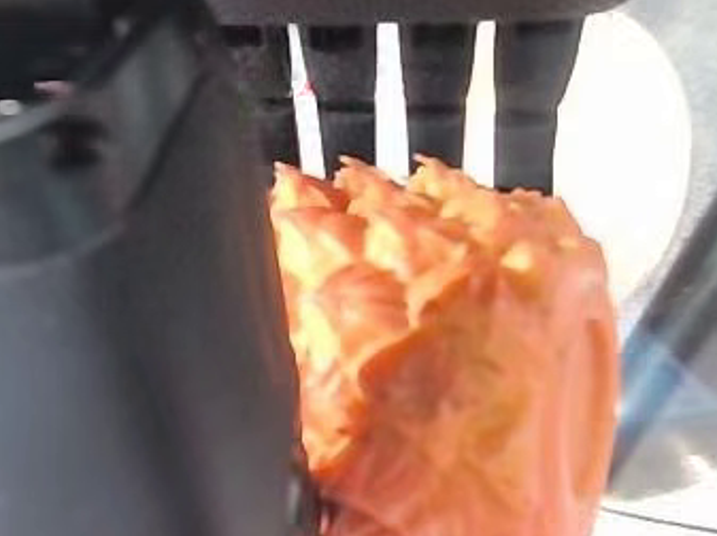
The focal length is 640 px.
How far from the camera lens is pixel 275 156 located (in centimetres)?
13.9

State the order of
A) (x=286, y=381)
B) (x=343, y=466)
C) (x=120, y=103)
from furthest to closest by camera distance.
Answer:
(x=343, y=466), (x=286, y=381), (x=120, y=103)

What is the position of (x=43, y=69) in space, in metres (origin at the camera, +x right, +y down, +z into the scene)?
(-0.025, -0.016, 0.050)

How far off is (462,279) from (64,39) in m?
0.073

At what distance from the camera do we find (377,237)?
0.115 m

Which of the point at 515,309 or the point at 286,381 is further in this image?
the point at 515,309

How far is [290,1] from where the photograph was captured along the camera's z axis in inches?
2.84

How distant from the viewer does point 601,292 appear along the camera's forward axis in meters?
0.118

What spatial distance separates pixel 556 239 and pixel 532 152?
0.024 m

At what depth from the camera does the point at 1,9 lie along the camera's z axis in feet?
0.158

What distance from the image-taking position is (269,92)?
13.1 cm

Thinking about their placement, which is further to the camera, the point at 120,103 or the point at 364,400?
the point at 364,400

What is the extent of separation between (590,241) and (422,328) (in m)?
0.038

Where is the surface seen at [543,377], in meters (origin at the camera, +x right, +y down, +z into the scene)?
(0.030, 0.017, 0.106)

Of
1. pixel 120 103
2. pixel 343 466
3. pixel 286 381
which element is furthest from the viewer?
pixel 343 466

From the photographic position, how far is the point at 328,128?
0.142 m

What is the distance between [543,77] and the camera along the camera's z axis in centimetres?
11.4

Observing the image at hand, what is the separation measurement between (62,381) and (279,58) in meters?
0.088

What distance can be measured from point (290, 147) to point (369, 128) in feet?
0.062

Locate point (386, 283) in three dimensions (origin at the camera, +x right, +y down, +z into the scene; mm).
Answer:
(5, 2, 108)

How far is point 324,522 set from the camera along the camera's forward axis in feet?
0.329

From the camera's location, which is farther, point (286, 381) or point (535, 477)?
point (535, 477)
